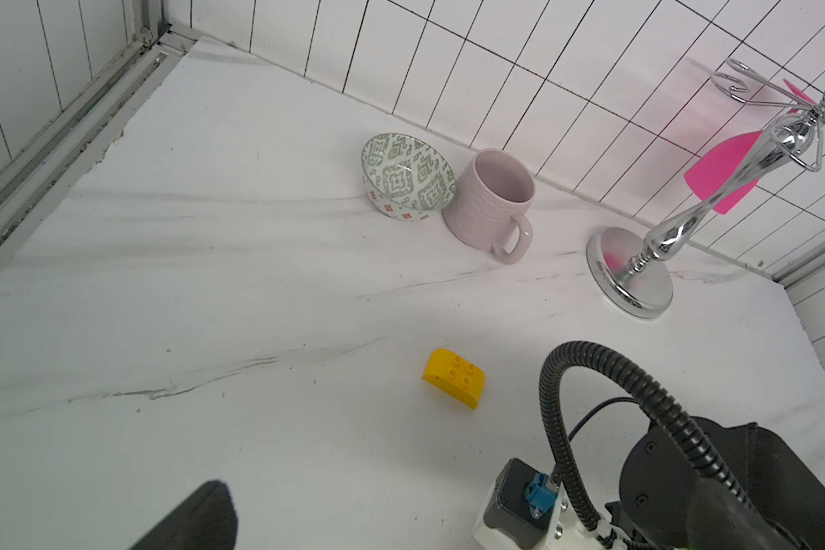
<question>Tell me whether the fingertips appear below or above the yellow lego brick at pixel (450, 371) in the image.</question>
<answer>below</answer>
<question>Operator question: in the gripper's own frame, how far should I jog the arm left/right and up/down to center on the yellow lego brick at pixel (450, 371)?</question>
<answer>left: 2 mm, down: 217 mm</answer>
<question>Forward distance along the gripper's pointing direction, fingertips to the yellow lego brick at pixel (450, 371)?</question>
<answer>roughly 286 mm</answer>
